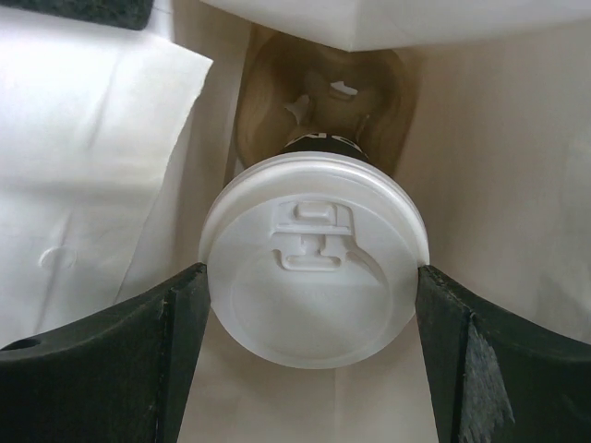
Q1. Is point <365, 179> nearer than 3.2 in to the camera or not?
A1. No

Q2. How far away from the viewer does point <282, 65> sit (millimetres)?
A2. 214 mm

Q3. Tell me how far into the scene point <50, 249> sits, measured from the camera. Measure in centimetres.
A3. 9.4 cm

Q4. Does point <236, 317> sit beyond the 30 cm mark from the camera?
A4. No

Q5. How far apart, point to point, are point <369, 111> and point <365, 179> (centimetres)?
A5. 10.7 cm

